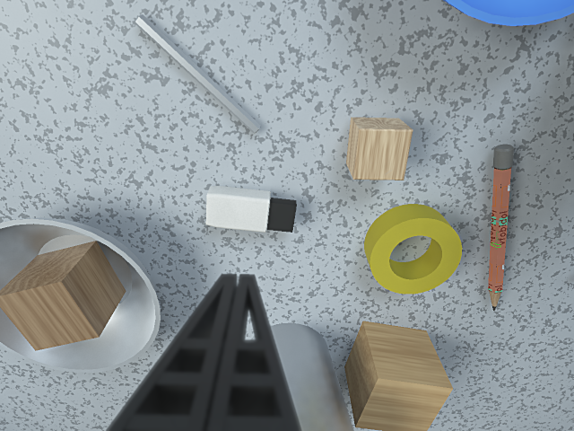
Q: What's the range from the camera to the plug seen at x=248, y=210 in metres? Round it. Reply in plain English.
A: Roughly 0.21 m.
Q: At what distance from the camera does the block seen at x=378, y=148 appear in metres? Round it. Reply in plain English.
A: Close to 0.19 m.
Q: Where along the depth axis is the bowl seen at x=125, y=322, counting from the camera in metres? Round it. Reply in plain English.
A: About 0.26 m from the camera.
